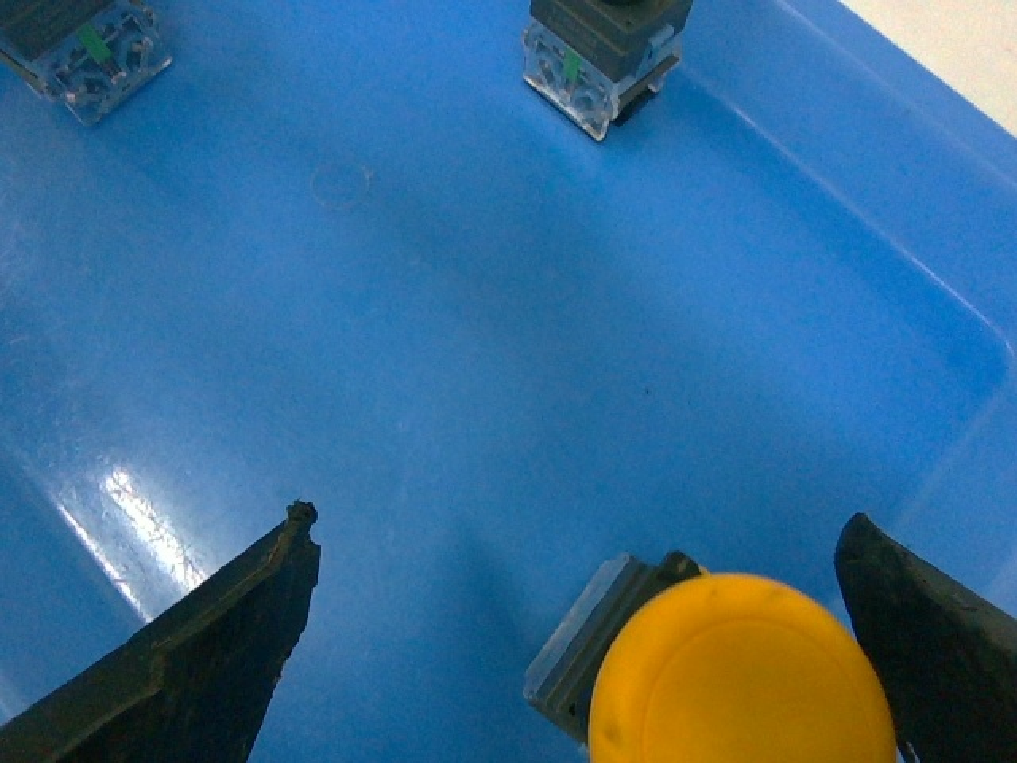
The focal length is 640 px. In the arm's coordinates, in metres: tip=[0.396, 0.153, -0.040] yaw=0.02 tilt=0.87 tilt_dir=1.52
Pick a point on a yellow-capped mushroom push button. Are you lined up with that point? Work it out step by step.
Yellow-capped mushroom push button: pixel (741, 668)
Spot straight below the gripper: (539, 562)
Offset right in the image ≈ 0.017 m
Offset up in the image ≈ -0.017 m
Image right, in the arm's axes = (cos(yaw), sin(yaw)) = (cos(0.02), sin(0.02)) = (1.000, 0.020)
Image up, in the arm's axes = (-sin(yaw), cos(yaw)) = (-0.020, 1.000)
Move = offset right · image right + offset up · image up = 0.017 · (1.000, 0.020) + (-0.017) · (-0.020, 1.000) = (0.017, -0.017) m
New position = tip + move = (0.396, 0.153) + (0.017, -0.017) = (0.413, 0.136) m
Distance to move = √(0.017² + (-0.017)²) = 0.024 m
Lined up (within 0.02 m)? 0.024 ≥ 0.02, so no
